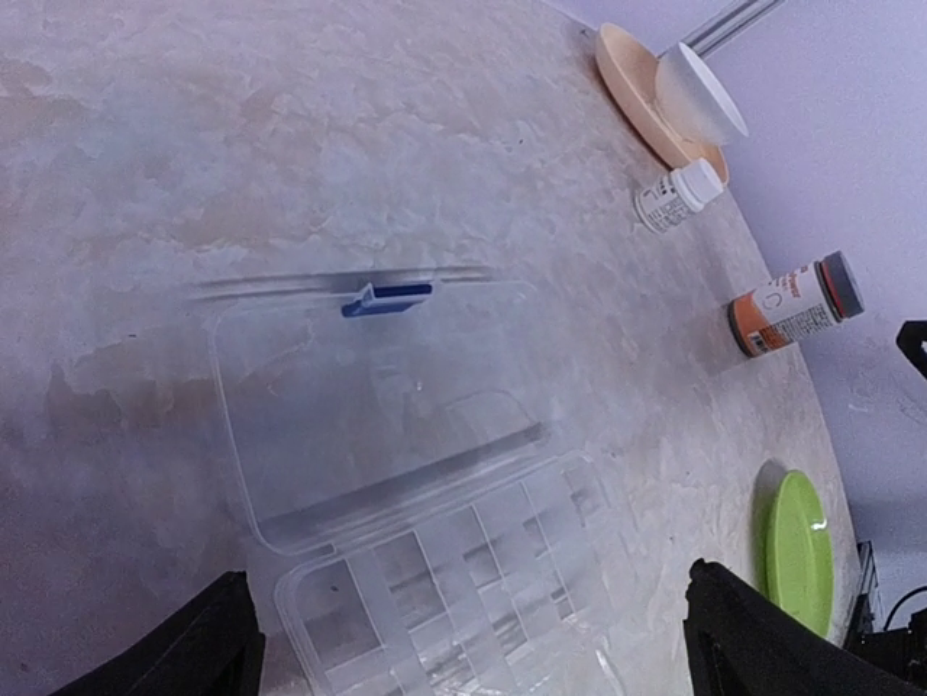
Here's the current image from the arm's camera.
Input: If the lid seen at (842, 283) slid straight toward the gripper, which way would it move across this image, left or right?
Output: Left
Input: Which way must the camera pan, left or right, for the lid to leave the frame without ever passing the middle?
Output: Left
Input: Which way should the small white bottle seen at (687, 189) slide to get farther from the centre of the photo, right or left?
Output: Right
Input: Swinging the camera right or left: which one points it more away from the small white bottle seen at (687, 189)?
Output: Left
